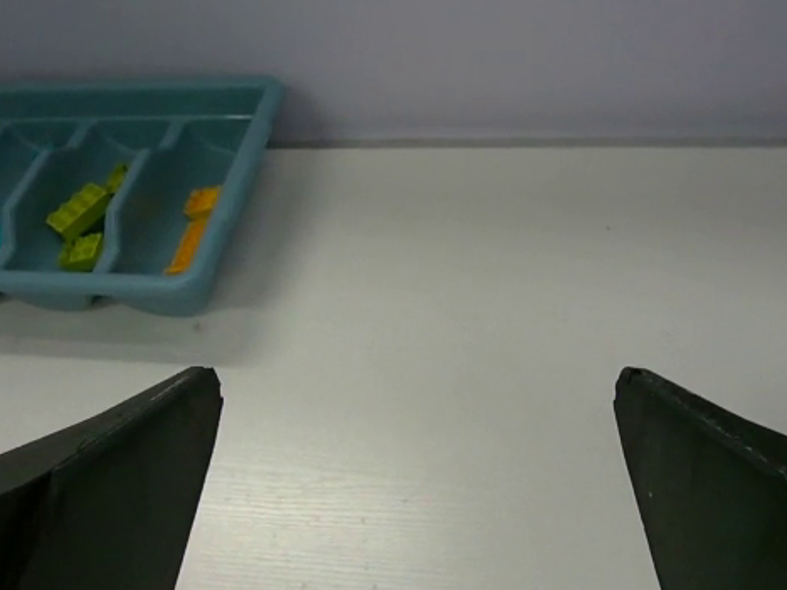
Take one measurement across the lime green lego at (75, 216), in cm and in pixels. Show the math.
Physical size ≈ 6.4 cm
Edges: (57, 231), (106, 192)
Size in the image = sqrt((106 - 57)^2 + (231 - 192)^2) = 63 px
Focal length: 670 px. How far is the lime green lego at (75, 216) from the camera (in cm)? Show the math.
Depth = focal length * physical size / size in the image = 670 * 6.4 / 63 = 68.1 cm
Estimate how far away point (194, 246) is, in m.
0.67
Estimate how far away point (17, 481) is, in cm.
8.4
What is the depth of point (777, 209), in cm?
64.0
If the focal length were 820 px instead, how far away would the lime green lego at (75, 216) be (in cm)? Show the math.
Depth = focal length * physical size / size in the image = 820 * 6.4 / 63 = 83.3 cm
